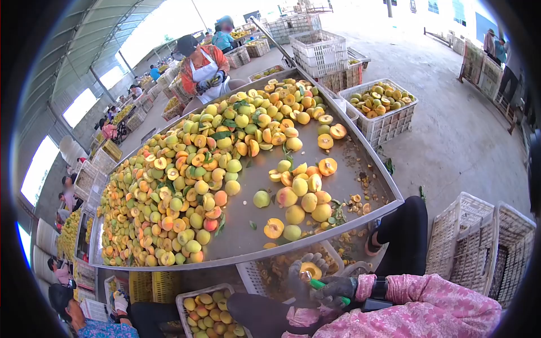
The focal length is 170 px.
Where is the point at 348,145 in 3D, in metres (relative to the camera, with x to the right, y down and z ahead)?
(0.279, -0.115, 0.650)

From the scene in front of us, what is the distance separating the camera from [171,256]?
523 mm

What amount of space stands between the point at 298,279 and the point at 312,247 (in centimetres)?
32.5

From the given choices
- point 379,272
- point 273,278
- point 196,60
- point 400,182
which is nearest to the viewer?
point 379,272

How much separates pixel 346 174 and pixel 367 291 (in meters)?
0.404

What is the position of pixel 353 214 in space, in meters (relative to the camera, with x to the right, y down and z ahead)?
(0.237, 0.126, 0.502)

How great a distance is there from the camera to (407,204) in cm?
43.1

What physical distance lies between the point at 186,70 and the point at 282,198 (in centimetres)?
133.9

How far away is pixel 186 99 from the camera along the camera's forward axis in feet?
5.607

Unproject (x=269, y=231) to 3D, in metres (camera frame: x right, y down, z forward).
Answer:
(-0.028, 0.175, 0.517)

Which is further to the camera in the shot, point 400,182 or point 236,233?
point 400,182

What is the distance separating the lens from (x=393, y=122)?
0.924 metres

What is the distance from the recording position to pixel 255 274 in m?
0.681

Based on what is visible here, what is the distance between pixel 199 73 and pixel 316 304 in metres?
1.629

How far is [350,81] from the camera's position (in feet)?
4.303

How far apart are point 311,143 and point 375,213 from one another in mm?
390

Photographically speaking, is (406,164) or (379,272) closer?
(379,272)

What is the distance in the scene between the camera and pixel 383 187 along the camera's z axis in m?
0.516

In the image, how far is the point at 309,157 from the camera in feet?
2.169

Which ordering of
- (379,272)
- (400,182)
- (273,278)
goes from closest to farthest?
(379,272) → (273,278) → (400,182)

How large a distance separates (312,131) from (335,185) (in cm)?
29.2

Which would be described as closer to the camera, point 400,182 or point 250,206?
point 250,206

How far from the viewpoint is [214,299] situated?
0.572 metres
